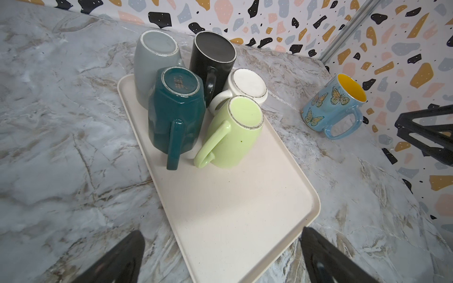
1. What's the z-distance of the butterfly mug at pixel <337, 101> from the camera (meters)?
0.352 meters.
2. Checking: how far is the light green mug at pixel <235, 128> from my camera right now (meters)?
0.212 meters.
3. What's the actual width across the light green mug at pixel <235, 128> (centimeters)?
7.2 centimeters.
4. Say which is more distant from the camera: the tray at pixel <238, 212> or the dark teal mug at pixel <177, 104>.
The tray.
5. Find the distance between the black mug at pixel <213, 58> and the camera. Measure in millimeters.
259 millimeters.
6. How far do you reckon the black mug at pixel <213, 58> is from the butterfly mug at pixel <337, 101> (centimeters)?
28.8 centimeters.
